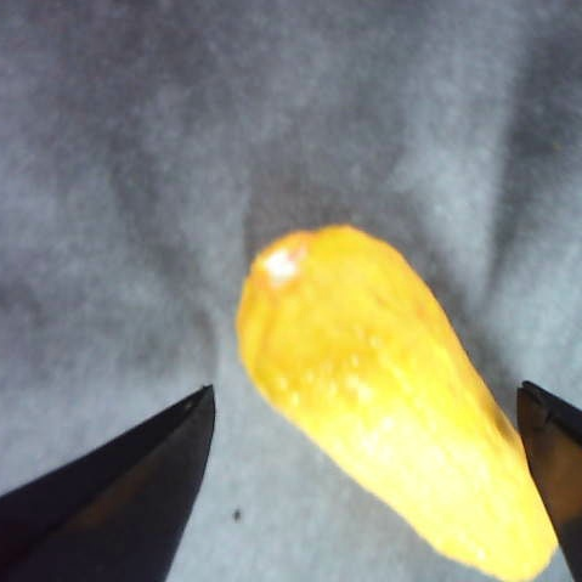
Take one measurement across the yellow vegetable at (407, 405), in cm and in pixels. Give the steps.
Physical size ≈ 3.8 cm
Opposite edges: (338, 465), (465, 356)
Size in the image = √((465 − 338)² + (465 − 356)²) = 167 px
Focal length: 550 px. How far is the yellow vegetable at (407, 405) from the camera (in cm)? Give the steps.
Depth = focal length × physical size / size in the image = 550 × 3.8 / 167 = 12.5 cm
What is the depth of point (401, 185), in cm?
13.8
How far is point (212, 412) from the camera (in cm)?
12.8
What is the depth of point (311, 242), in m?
0.11
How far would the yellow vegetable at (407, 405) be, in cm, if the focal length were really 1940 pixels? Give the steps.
Depth = focal length × physical size / size in the image = 1940 × 3.8 / 167 = 44.1 cm
